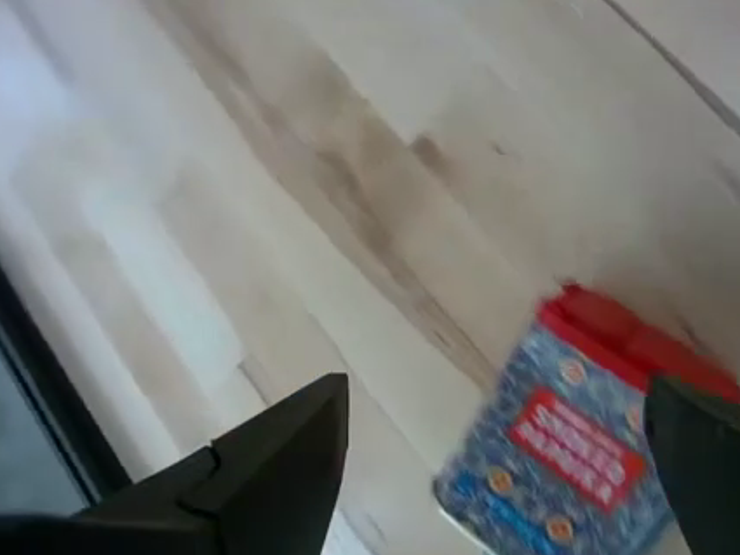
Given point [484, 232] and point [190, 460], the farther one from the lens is point [484, 232].
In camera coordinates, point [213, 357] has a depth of 12.1 in.
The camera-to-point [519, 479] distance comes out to 6.6 in.
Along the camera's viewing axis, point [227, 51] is 11.1 in out.
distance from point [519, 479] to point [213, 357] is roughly 7.5 in
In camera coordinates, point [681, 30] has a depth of 6.7 in.
